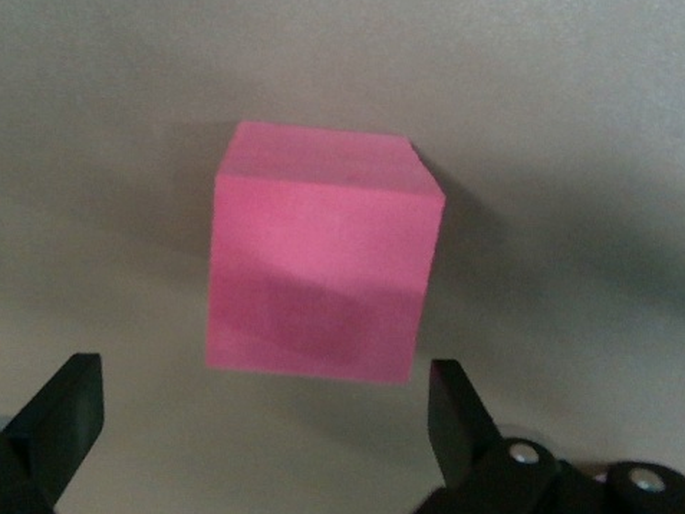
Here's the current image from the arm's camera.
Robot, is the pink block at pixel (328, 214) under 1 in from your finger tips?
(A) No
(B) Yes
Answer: (A)
